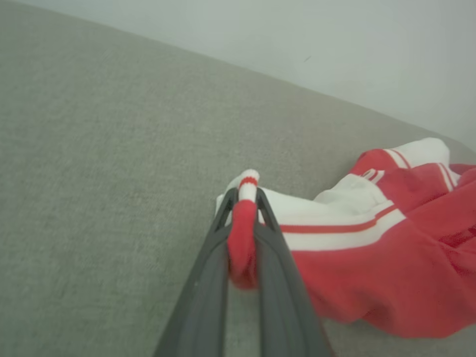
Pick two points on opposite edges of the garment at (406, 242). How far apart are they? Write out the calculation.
Real size ≈ 17.2 cm
Edges: (374, 150), (440, 336)
Size in the image = √((440 − 374)² + (336 − 150)²) = 197 px
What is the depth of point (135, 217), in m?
0.165
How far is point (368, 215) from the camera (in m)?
0.172
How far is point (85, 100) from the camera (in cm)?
20.9
